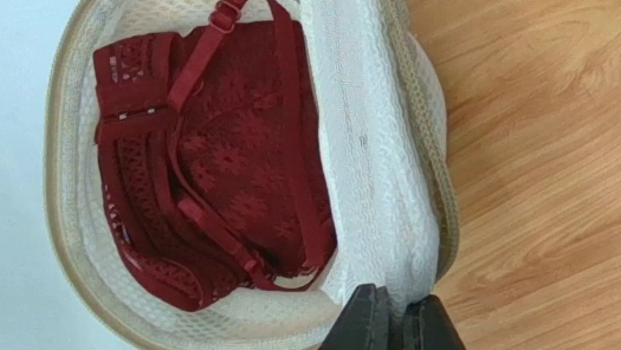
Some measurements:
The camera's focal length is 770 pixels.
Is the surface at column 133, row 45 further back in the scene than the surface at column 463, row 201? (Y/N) N
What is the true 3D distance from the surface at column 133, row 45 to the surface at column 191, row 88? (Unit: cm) About 2.9 cm
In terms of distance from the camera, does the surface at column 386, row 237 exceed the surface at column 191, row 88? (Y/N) N
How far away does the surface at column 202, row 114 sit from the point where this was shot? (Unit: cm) About 34.4 cm
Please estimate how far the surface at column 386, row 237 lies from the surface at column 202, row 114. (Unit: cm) About 21.9 cm
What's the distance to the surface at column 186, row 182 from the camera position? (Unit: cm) About 34.3 cm
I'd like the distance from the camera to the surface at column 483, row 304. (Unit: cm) About 40.9 cm
